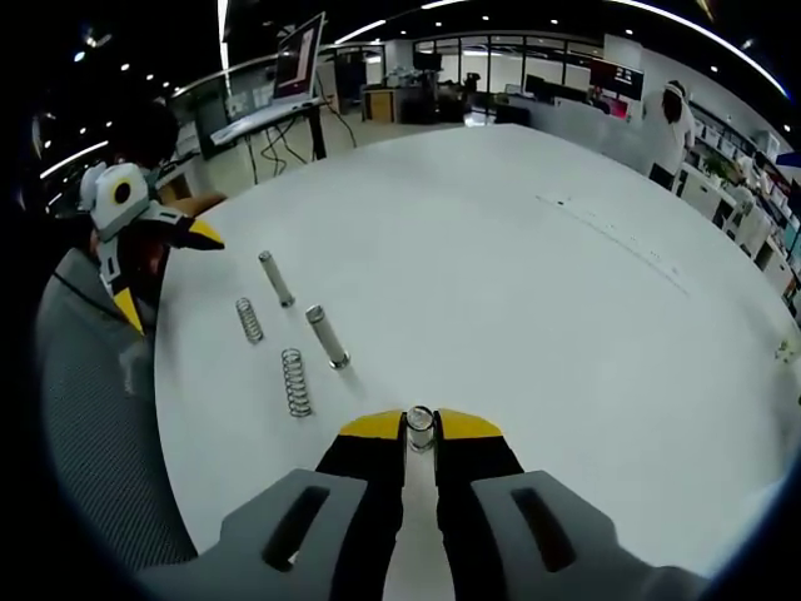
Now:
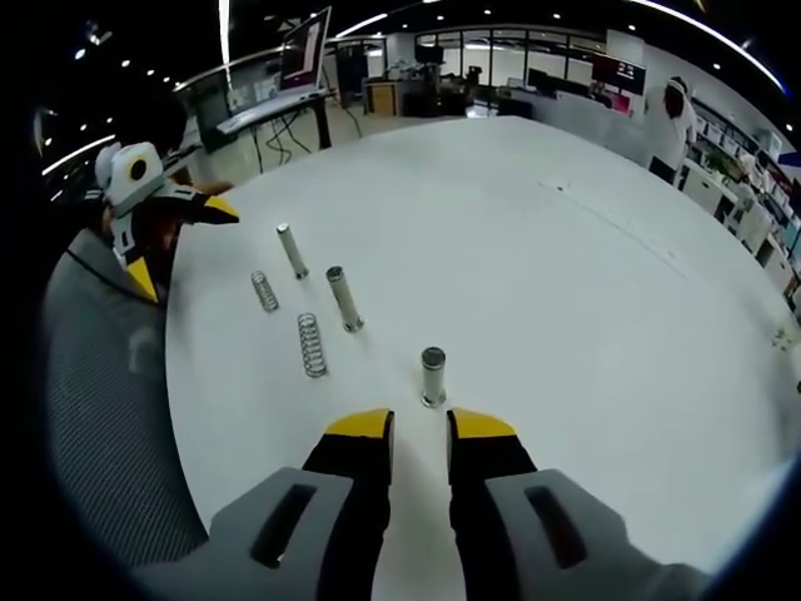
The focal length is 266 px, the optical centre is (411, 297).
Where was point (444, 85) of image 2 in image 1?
[442, 92]
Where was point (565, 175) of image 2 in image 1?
[565, 188]
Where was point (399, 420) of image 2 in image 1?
hidden
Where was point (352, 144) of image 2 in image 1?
[347, 155]
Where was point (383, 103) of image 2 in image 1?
[381, 110]
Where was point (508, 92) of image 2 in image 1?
[506, 98]
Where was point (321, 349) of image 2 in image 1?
[305, 387]
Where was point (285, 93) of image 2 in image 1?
[280, 101]
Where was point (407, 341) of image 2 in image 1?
[395, 379]
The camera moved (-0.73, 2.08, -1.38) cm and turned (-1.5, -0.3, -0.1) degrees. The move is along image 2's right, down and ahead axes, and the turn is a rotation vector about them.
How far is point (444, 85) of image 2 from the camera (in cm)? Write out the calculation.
In image 1: (442, 92)
Lens distortion: too large to triangulate
Estimated depth ≈ 357.5 cm
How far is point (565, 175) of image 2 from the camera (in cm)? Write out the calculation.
In image 1: (565, 188)
Lens distortion: too large to triangulate
Estimated depth ≈ 42.2 cm
